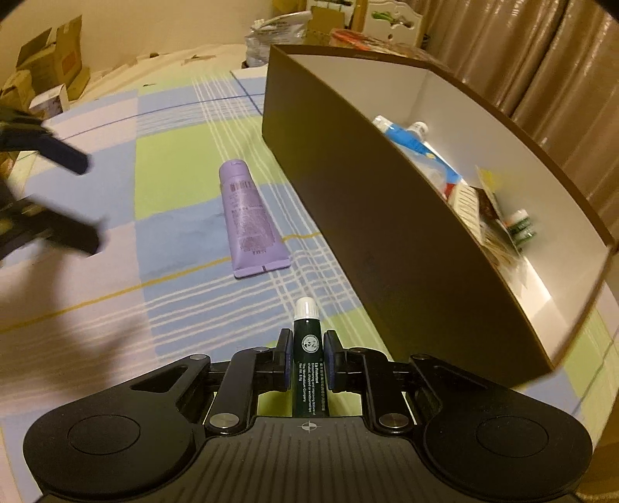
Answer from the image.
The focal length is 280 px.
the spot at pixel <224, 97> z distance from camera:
36.4 cm
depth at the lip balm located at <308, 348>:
12.7 cm
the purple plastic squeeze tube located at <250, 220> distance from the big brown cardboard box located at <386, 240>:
10.8 cm
